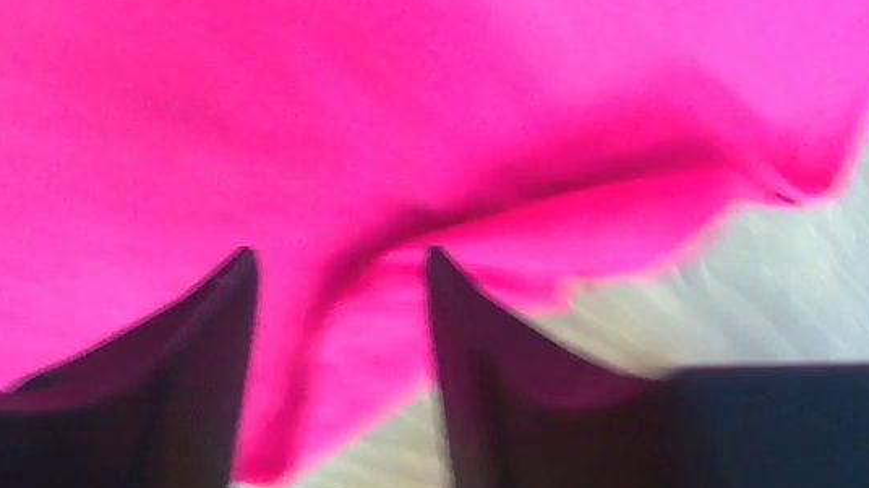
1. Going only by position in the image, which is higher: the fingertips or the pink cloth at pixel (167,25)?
The pink cloth at pixel (167,25).
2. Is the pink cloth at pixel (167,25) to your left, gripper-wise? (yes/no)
Yes.
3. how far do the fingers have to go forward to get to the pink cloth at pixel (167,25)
4.6 cm.
